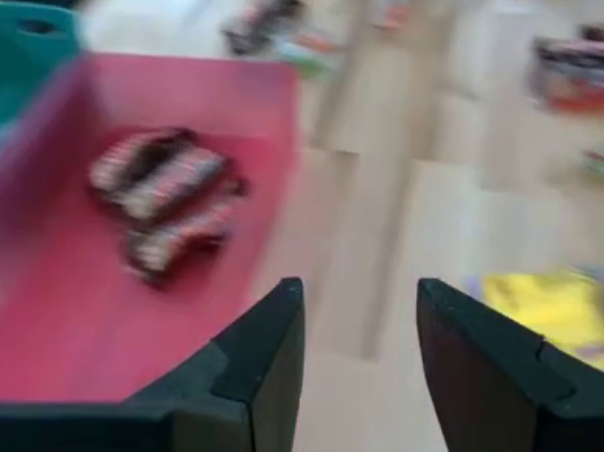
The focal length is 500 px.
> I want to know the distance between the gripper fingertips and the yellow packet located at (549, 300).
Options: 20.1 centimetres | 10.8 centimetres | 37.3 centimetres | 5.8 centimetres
20.1 centimetres
